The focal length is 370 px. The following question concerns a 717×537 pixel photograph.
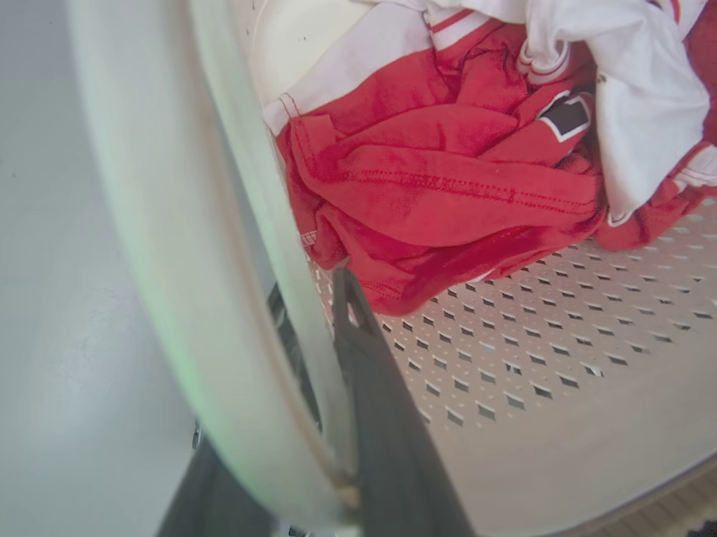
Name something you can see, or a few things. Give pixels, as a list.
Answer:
- white handle [187,262]

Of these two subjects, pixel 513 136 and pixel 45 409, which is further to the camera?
pixel 45 409

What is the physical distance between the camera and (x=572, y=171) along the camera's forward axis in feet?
0.620

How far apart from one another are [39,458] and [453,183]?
22.61 inches

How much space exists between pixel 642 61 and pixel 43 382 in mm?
611

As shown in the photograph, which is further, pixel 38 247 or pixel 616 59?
pixel 38 247

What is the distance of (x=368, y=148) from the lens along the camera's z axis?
0.192m

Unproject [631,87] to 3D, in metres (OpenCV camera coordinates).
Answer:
(0.126, -0.084, 0.172)

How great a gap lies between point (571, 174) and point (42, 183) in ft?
1.584

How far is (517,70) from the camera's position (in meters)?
0.199

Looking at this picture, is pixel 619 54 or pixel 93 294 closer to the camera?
pixel 619 54

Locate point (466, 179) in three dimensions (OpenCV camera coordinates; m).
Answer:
(0.053, -0.044, 0.184)

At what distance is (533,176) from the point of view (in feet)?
0.605

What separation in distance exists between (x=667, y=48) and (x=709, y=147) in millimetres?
58

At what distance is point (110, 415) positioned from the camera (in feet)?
1.370

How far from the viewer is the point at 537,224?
193 mm

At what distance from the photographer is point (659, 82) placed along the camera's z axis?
17.3 centimetres

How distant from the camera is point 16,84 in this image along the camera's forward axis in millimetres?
331
